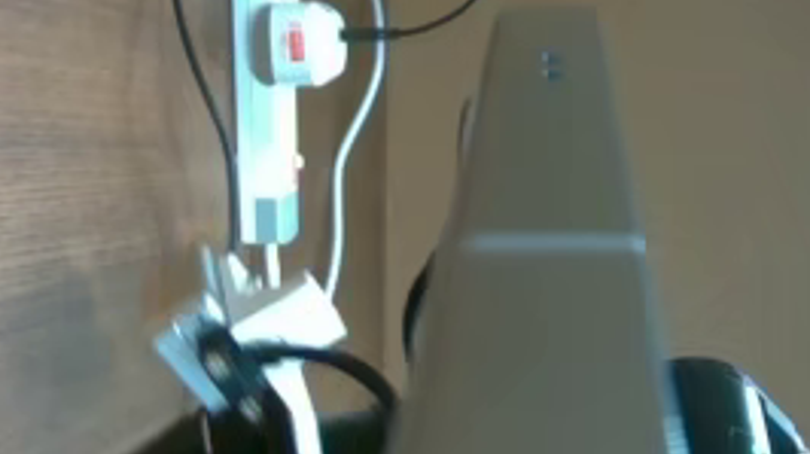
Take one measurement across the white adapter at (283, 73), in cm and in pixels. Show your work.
True span ≈ 6.0 cm
Endpoints: (235, 75), (339, 72)
Apparent span = √((339 − 235)² + (75 − 72)²) = 104 px
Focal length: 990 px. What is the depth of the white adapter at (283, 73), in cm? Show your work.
Depth = focal length × true span ÷ apparent span = 990 × 6.0 ÷ 104 = 57.1 cm
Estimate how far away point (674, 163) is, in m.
1.031
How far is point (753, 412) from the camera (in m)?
0.379
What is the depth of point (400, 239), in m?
1.068
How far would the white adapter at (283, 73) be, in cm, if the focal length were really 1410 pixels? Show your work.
Depth = focal length × true span ÷ apparent span = 1410 × 6.0 ÷ 104 = 81.3 cm
